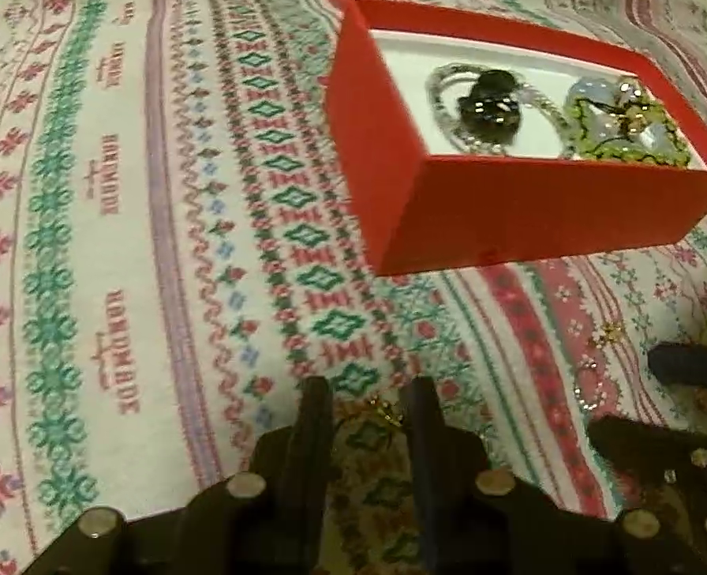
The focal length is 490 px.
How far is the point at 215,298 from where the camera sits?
0.149 meters

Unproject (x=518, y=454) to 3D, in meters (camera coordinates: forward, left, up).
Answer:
(0.145, -0.053, -0.055)

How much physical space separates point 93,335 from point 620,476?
186 millimetres

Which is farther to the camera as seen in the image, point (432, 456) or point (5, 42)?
point (5, 42)

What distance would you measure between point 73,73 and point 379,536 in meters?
0.230

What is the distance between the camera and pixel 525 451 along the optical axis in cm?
14.6

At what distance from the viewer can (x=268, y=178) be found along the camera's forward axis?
175 mm

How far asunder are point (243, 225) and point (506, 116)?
0.328ft

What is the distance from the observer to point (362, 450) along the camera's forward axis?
135 mm

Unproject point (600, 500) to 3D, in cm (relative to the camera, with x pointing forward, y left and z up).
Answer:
(14.1, -8.5, -7.5)

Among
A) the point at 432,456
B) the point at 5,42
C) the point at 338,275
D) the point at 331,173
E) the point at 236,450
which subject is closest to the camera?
the point at 432,456

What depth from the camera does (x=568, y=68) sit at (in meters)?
0.206

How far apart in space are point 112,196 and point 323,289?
0.085 metres

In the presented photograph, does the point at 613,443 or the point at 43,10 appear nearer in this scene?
the point at 613,443

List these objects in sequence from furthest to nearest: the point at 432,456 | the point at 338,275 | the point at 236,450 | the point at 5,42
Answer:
the point at 5,42 > the point at 338,275 > the point at 236,450 > the point at 432,456

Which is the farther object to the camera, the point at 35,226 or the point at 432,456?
the point at 35,226

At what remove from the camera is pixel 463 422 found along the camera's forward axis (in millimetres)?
147

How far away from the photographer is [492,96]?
0.513 feet

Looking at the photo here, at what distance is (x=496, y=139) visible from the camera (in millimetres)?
163

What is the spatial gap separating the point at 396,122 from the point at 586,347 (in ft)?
0.364

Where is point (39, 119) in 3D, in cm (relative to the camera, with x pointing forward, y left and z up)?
(17.2, 13.9, 7.2)

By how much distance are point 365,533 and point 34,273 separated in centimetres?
13.4

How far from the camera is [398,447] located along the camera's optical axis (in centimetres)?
13.8
